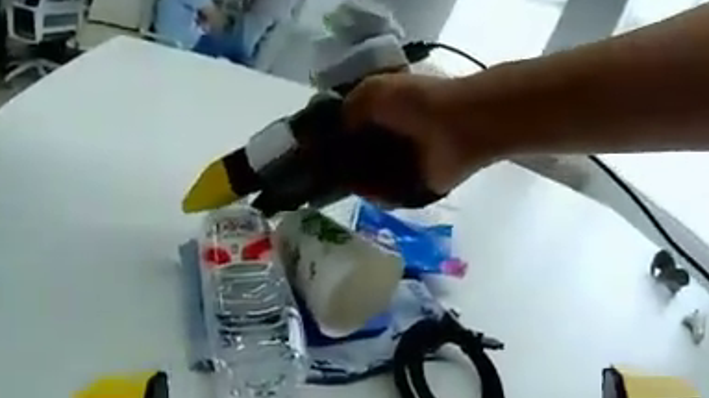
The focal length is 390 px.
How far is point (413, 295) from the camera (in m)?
0.35
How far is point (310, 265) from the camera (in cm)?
25.1
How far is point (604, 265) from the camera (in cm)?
78.5
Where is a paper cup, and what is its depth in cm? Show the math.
Pixel: (345, 276)
Edge pixels: (309, 311), (351, 232)
Apparent span = sqrt((351 - 309)^2 + (311 - 232)^2) = 89 px
Real span: about 5.8 cm
Depth = focal length * real span / apparent span = 390 * 5.8 / 89 = 25.4 cm
